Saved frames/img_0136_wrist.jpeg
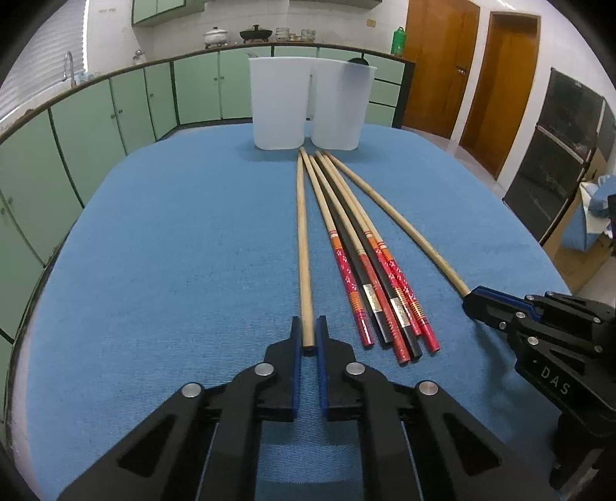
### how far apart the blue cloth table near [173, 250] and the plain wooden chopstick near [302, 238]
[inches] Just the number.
4.0

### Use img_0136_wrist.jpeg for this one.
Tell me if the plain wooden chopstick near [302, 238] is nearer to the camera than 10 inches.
Yes

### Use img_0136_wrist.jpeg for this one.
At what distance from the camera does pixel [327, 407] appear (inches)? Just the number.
2.6

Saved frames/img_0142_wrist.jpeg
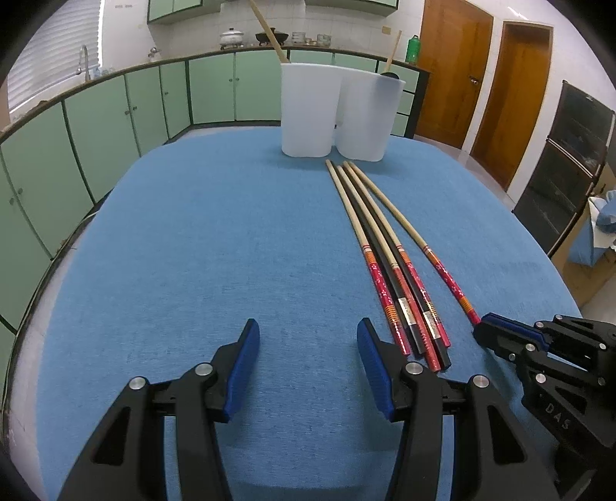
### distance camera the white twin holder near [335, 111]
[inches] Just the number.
9.4

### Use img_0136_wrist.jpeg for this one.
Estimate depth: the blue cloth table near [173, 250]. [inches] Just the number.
6.5

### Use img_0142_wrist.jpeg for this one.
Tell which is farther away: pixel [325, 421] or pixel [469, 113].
pixel [469, 113]

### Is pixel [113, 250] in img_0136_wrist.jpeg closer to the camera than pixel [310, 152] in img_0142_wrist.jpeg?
Yes

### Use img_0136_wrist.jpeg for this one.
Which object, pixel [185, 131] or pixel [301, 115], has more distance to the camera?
pixel [185, 131]

